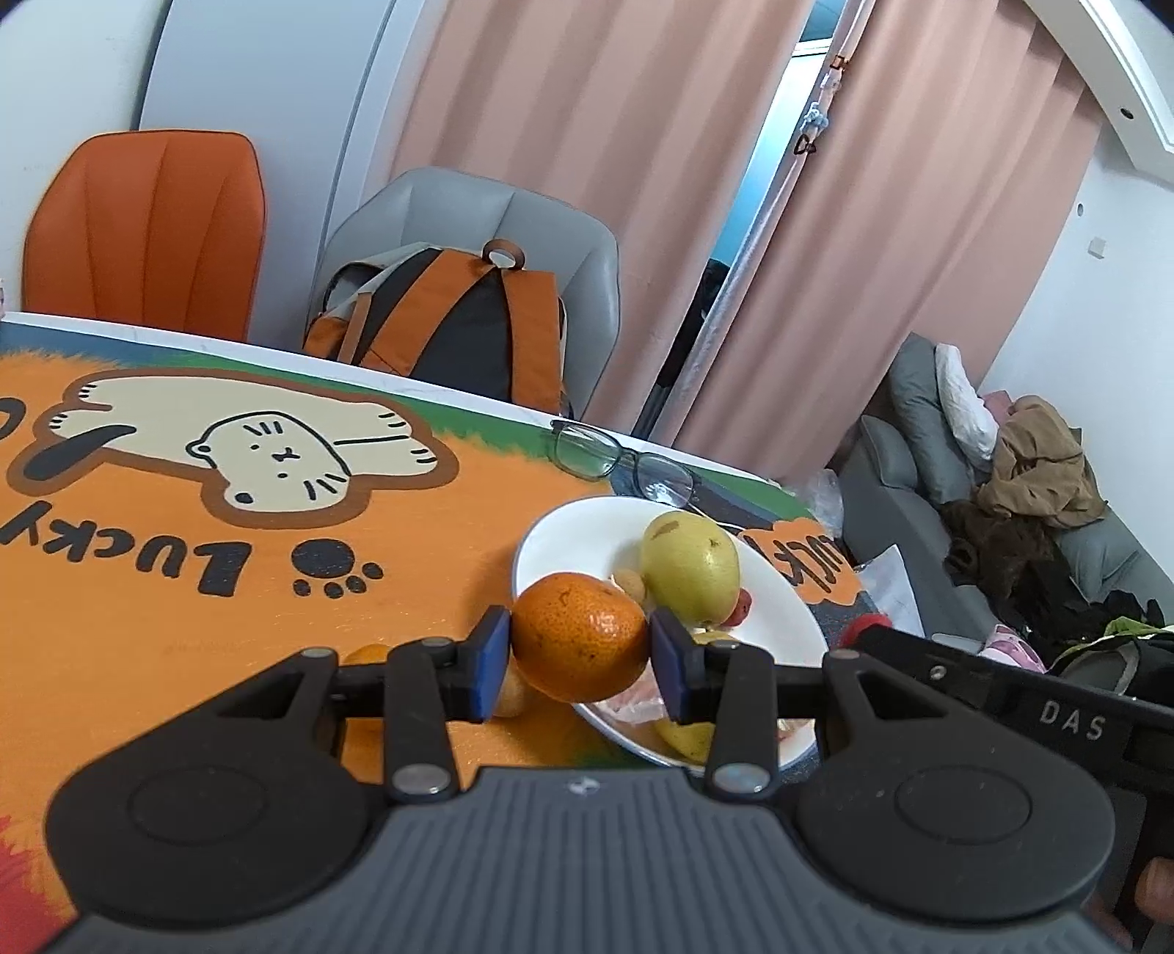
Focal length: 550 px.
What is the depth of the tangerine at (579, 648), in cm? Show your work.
Real size ≈ 3.4 cm
Opposite edges: (579, 573), (579, 701)
Apparent size = 701 - 573 = 128 px
Depth = focal length * real size / apparent size = 550 * 3.4 / 128 = 14.6 cm
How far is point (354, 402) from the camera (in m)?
0.418
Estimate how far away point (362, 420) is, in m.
0.402
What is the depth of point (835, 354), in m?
1.735
